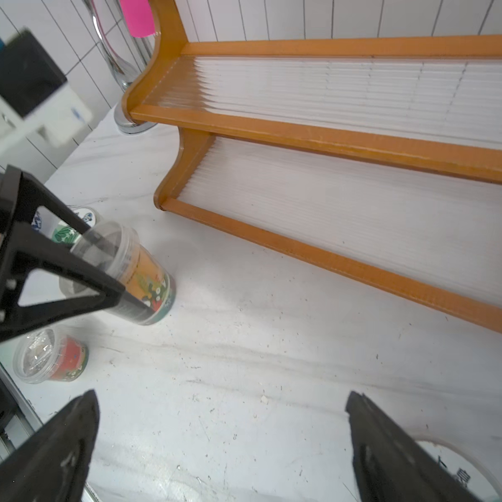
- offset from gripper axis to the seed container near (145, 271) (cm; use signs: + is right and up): [-8.8, -7.5]
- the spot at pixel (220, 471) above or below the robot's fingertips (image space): below
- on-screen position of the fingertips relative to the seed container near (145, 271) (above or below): below
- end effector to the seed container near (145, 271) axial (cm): 21.6
